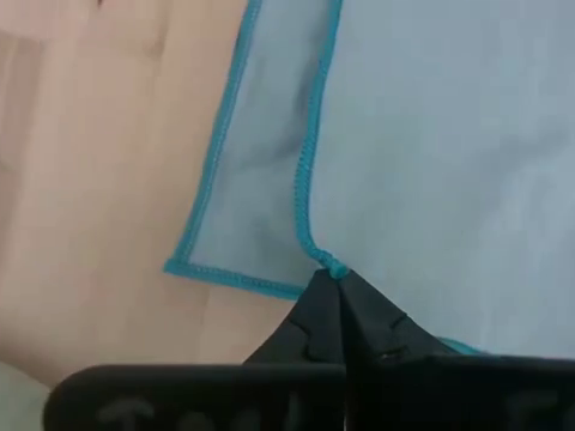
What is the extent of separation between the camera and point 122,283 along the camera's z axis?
6.66 inches

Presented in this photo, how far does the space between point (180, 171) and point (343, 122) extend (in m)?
0.076

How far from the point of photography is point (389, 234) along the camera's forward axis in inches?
6.82

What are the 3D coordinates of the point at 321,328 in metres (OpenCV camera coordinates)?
(0.006, 0.021, 0.070)

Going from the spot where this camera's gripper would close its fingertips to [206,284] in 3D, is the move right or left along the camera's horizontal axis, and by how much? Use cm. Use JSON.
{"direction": "left", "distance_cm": 4.7}

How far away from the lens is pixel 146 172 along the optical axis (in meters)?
0.171

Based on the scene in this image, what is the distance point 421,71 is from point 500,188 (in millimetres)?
65

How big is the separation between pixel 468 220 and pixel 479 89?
0.200 ft

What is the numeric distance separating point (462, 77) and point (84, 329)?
0.668 ft

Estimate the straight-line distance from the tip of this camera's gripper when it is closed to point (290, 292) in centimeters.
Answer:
6.4

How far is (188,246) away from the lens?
0.559ft

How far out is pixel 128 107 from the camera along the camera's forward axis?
0.565 ft

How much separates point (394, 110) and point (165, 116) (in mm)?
103

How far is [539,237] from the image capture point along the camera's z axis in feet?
0.574

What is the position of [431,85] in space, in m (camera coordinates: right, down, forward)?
(0.066, -0.059, 0.176)

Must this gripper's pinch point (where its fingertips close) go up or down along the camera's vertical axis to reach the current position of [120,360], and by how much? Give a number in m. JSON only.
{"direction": "down", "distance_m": 0.044}

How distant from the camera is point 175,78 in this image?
0.569 ft

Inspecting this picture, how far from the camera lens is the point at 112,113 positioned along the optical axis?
0.564 feet

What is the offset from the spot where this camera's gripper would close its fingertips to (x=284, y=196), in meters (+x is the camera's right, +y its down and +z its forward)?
(-0.013, -0.027, 0.063)

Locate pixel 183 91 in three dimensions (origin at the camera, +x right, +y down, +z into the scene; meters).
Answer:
(-0.046, -0.055, 0.173)

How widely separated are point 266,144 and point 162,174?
0.048m

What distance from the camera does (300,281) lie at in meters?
0.171
